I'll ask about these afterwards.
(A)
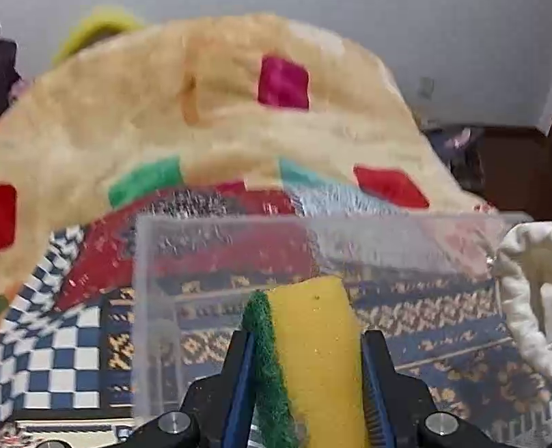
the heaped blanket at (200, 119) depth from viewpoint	584 millimetres
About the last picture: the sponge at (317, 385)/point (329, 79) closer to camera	the sponge at (317, 385)
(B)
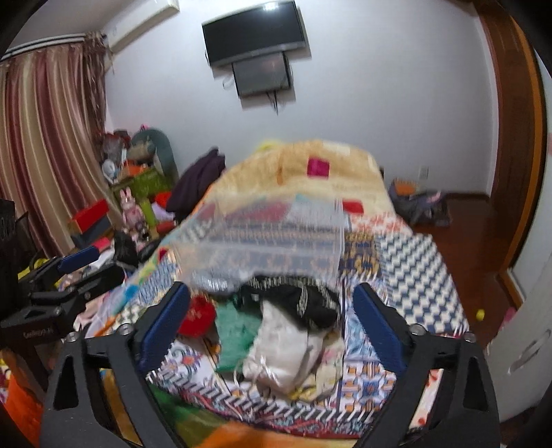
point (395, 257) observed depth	319 millimetres
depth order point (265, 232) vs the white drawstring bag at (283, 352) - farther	point (265, 232)
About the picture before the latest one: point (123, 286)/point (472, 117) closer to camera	point (123, 286)
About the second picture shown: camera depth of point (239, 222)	473 millimetres
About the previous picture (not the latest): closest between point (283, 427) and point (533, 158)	point (283, 427)
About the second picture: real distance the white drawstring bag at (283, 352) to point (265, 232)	292 millimetres
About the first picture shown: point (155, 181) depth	472 millimetres
